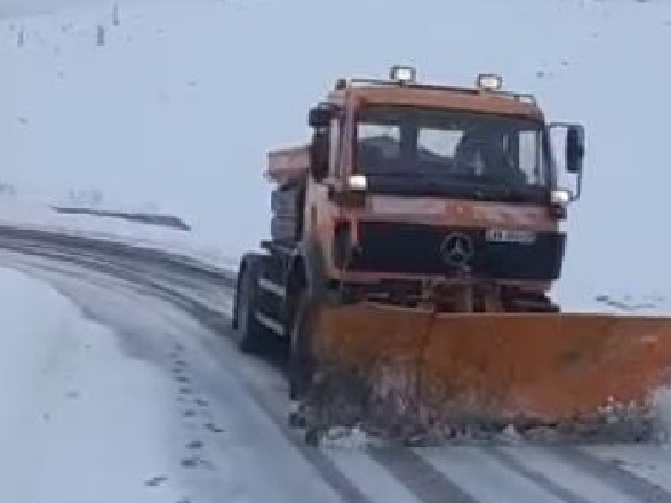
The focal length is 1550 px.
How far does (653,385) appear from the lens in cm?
1043

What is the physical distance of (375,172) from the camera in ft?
37.0

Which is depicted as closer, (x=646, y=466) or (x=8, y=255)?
(x=646, y=466)

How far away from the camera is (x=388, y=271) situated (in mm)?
11012

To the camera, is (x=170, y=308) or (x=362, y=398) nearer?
(x=362, y=398)

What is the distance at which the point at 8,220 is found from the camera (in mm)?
32968

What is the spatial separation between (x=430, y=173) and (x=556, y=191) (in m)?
0.94

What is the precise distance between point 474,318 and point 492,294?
98 cm

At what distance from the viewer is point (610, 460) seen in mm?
9565

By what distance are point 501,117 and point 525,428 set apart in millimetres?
2620

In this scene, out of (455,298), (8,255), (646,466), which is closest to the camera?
(646,466)

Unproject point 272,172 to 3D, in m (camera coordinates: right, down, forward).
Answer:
(-0.61, -0.77, 15.08)

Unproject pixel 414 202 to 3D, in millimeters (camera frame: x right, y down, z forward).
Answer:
(564, -348, 11056)

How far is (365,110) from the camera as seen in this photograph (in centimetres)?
1156

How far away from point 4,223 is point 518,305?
72.8ft

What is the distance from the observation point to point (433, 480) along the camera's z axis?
29.1ft

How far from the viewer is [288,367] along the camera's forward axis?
42.9 ft

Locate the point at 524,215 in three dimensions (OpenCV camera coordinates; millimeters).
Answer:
(1366, -261, 11179)

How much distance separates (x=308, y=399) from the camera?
10.1 m

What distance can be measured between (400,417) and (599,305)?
926 centimetres

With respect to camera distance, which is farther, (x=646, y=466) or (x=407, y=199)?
(x=407, y=199)

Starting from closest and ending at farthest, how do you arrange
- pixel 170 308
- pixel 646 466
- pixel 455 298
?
pixel 646 466 < pixel 455 298 < pixel 170 308

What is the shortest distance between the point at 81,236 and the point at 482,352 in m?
19.5
